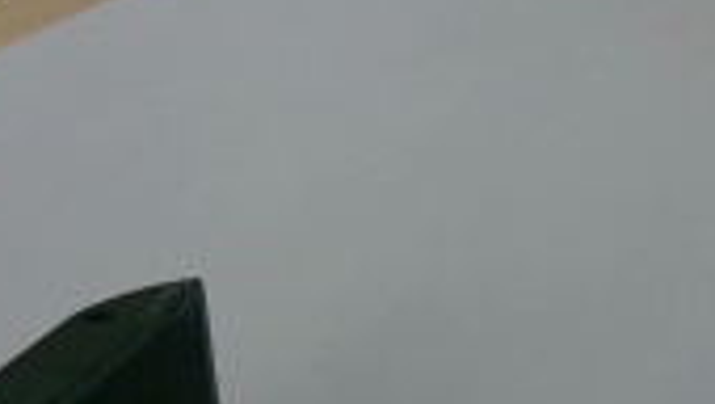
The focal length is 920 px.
what is distance of the spot at (x=355, y=149) to the camera
In millimeters, please.

~308 millimeters

Distance of the spot at (x=464, y=326) from the lens? In millimeters, please.

~244 millimeters

From the camera, how far is the spot at (x=410, y=52)? In millimeters, please.

~347 millimeters

How far off is the spot at (x=48, y=241) from whoever took this picture? In millimeters, please.

~293 millimeters

Please report the distance between the lens and the spot at (x=687, y=326). In millimeters, please.

~231 millimeters

What's the depth to the spot at (x=637, y=111)? In millimeters, please.

~302 millimeters

Is distance camera to the spot at (x=128, y=376) smaller than 37 millimeters?

no

If you stretched a string from the spot at (x=687, y=326) straight to the spot at (x=637, y=111), how long would it be? In millimeters, please.

~96 millimeters

